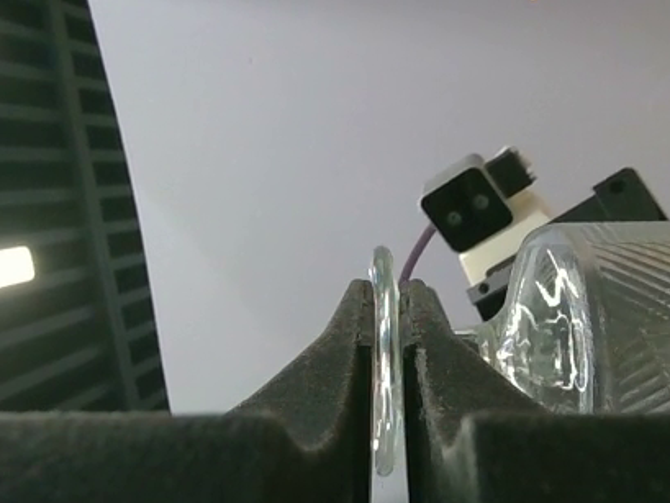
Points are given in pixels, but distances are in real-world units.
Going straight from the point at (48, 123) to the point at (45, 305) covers 27.1 inches.
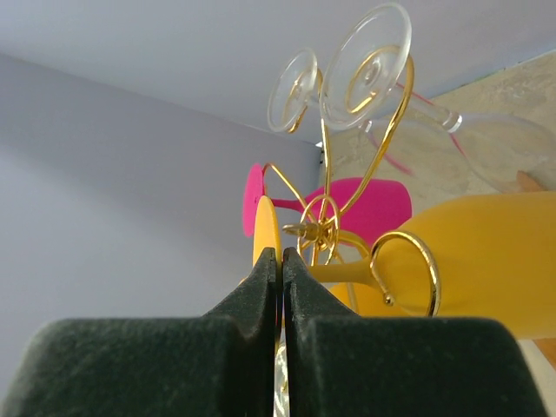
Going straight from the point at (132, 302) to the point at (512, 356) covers 33.1 inches.
